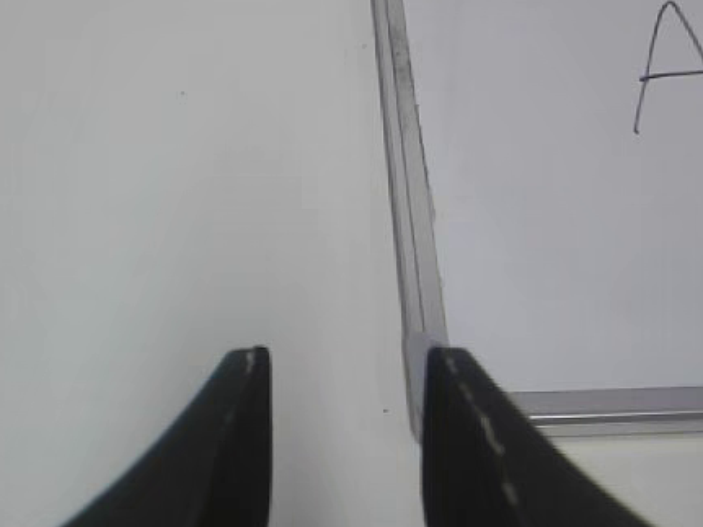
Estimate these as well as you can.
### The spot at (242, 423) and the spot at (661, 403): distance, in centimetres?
That's roughly 30.4 cm.

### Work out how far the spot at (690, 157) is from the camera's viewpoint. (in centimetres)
Approximately 43.4 cm.

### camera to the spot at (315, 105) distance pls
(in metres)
It's about 0.460 m away.

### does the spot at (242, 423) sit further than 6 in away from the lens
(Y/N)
N

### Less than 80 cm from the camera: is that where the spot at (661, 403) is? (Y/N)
Y

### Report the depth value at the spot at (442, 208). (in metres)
Estimated at 0.418 m.

